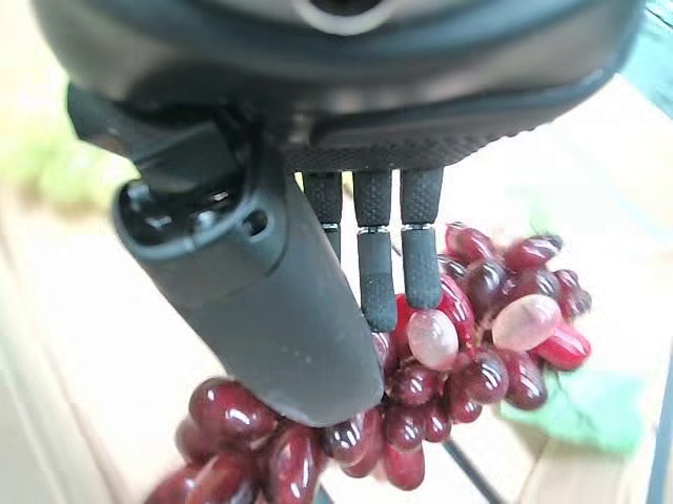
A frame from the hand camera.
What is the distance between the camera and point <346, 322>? 7.7 centimeters
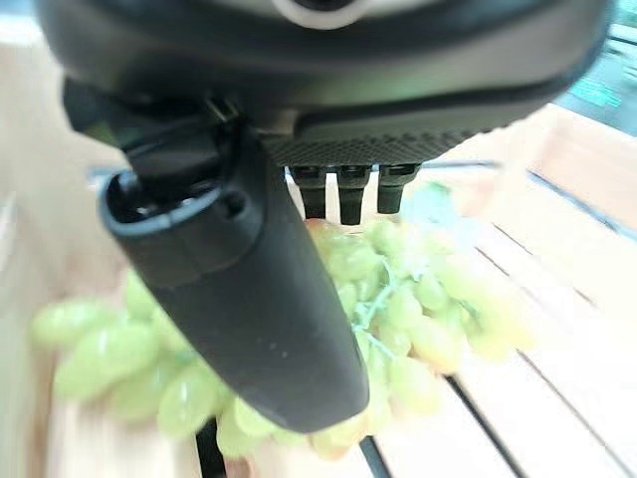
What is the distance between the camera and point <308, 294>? 6.9 centimeters
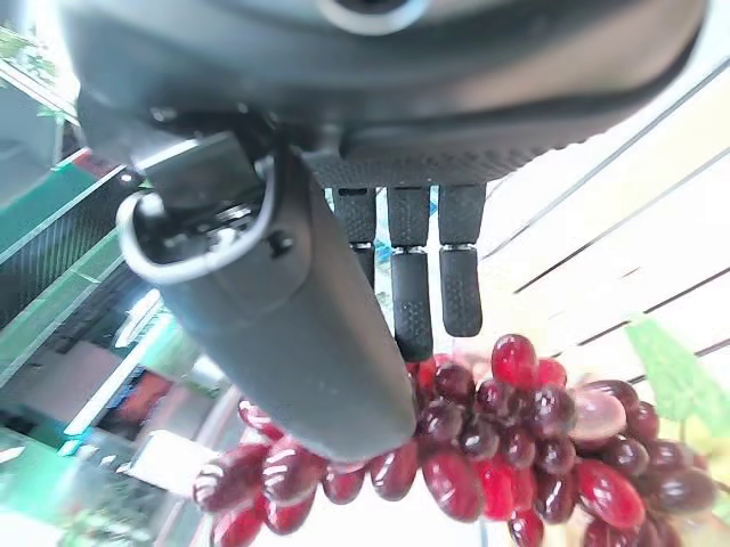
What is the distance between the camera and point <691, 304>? 32.0 centimeters
